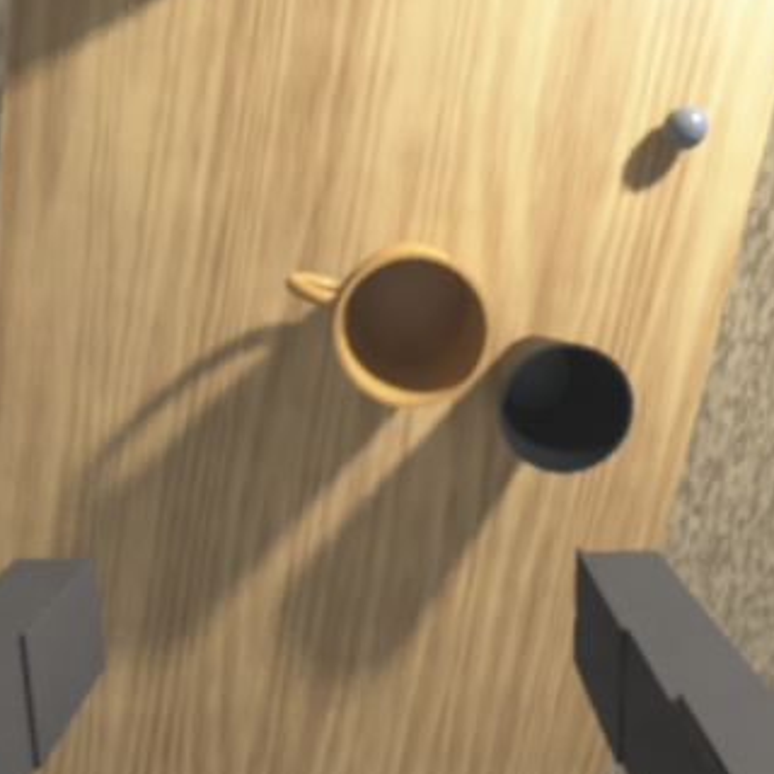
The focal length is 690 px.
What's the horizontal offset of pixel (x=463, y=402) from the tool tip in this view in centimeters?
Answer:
6.2 cm right.
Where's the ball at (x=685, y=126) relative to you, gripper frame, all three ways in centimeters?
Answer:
19.5 cm right, 12.0 cm up and 34.3 cm forward.
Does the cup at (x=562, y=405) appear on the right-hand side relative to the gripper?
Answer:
Yes.
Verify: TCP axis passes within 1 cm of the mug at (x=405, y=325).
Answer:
No.
